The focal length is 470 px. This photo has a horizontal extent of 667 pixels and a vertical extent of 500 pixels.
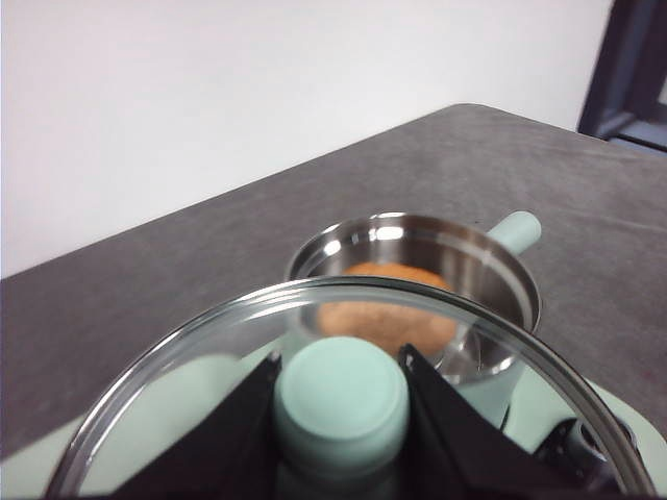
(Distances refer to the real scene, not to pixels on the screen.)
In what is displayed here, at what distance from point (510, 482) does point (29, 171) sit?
1.844ft

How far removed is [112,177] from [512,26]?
0.823 meters

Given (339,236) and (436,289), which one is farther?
(339,236)

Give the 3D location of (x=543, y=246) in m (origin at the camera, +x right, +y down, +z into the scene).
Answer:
(0.240, -0.005, 0.564)

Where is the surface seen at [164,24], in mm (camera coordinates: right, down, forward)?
(-193, -247, 518)

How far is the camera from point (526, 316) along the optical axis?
0.922 ft

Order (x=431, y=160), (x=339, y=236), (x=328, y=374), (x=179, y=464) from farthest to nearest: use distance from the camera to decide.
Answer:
(x=431, y=160) → (x=339, y=236) → (x=328, y=374) → (x=179, y=464)

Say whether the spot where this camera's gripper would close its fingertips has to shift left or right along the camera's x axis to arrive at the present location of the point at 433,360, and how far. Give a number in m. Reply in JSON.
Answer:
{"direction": "right", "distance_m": 0.034}

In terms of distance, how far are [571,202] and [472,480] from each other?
65.3 cm

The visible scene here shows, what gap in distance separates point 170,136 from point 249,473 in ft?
1.856

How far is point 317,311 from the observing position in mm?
180

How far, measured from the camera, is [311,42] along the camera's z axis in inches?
25.86

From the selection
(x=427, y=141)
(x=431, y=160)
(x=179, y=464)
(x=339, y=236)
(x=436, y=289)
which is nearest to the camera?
(x=179, y=464)

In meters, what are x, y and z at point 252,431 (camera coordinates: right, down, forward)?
(-0.015, 0.031, 0.082)

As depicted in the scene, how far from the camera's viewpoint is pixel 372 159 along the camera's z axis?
2.469 feet

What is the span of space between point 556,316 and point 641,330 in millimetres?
77

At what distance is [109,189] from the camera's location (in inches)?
22.02

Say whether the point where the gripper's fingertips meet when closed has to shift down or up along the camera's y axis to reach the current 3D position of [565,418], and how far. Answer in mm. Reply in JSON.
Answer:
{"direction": "down", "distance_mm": 80}

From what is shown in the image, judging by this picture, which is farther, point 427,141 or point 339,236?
point 427,141

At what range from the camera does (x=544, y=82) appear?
3.819 feet

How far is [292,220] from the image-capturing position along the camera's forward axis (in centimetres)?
61.1

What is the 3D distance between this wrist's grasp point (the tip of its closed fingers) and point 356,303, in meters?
0.057

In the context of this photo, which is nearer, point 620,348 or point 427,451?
point 427,451

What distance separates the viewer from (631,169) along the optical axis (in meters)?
0.720

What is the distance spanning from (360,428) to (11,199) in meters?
0.539

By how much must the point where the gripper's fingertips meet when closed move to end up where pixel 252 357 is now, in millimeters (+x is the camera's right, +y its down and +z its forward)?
(-33, 9, 46)

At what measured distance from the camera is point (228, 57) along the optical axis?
23.06 inches
